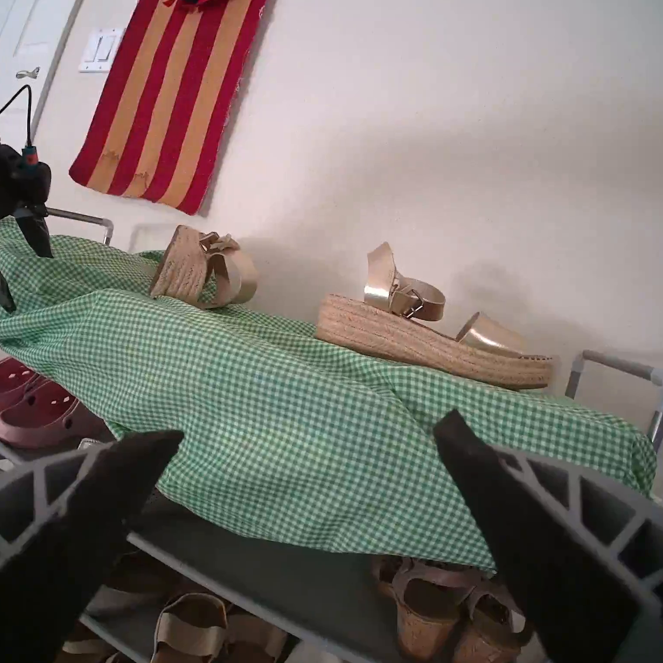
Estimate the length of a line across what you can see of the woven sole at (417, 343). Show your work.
Physical span ≈ 24.2 cm
Edge pixels: (318, 314), (549, 382)
Span in pixels = √((549 - 318)² + (382 - 314)²) = 241 px
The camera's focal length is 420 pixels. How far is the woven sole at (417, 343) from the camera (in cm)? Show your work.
Depth = focal length · physical span / span in pixels = 420 · 24.2 / 241 = 42.2 cm
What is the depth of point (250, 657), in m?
0.50
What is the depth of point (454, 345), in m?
0.41
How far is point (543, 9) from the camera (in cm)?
58.9
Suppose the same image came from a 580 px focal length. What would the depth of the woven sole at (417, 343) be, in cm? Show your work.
Depth = focal length · physical span / span in pixels = 580 · 24.2 / 241 = 58.2 cm
